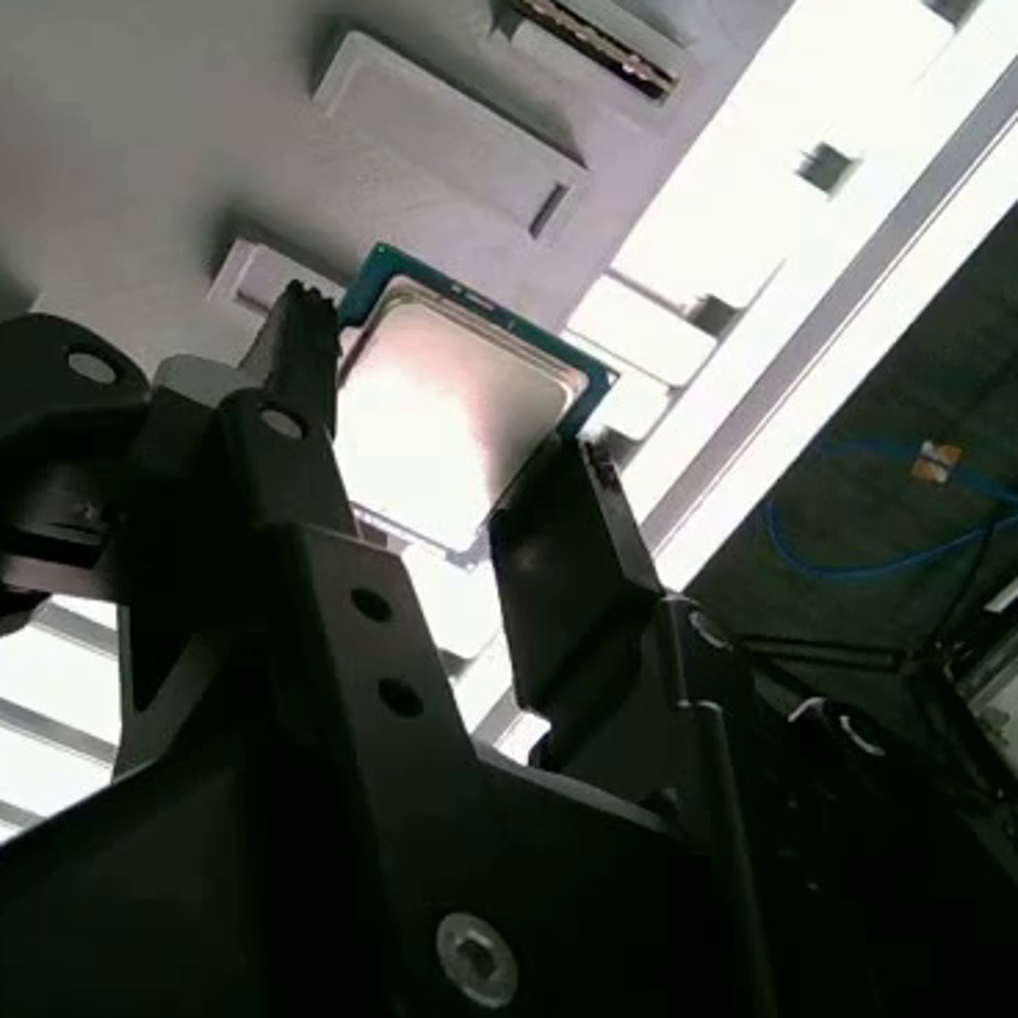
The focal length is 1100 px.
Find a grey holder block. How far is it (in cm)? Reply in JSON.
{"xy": [402, 106], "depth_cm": 21.8}
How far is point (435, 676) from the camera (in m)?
0.085
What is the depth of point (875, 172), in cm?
24.1
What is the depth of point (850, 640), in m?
1.386
